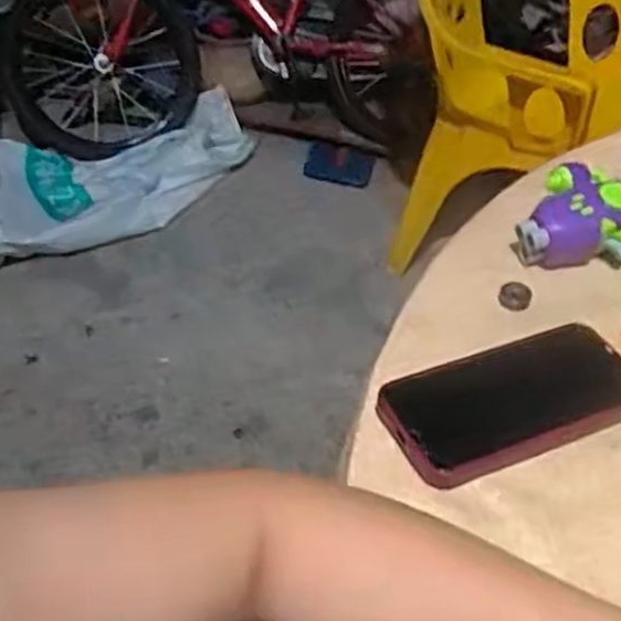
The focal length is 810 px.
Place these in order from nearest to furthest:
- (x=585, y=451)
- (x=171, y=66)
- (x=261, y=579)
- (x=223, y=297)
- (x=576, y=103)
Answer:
(x=261, y=579) < (x=585, y=451) < (x=576, y=103) < (x=223, y=297) < (x=171, y=66)

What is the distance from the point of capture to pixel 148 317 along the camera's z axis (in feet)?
5.195

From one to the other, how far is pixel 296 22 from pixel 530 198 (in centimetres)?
140.9

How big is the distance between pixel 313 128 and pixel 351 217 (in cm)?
27.1

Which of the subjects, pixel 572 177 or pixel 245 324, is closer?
pixel 572 177

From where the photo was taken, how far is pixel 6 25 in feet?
5.707

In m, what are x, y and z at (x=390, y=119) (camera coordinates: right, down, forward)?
(0.194, -0.461, 1.972)

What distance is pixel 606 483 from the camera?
1.514 feet

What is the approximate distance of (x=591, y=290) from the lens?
58.2cm

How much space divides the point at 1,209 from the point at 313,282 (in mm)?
697

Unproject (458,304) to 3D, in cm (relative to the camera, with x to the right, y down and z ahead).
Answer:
(10.3, -0.4, 56.6)

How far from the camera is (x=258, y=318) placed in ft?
5.322

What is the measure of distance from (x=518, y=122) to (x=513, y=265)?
3.048 feet

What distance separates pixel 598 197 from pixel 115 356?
110.2cm

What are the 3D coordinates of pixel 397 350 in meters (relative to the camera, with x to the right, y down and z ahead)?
(0.056, 0.026, 0.526)

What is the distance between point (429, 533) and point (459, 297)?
0.234 meters

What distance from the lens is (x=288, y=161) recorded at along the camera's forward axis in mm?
1950

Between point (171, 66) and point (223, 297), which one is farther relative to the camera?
point (171, 66)

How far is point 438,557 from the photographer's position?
1.197 ft

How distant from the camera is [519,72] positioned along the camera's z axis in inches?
52.06

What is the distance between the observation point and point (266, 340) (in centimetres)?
157.7

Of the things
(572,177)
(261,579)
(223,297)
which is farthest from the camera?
(223,297)
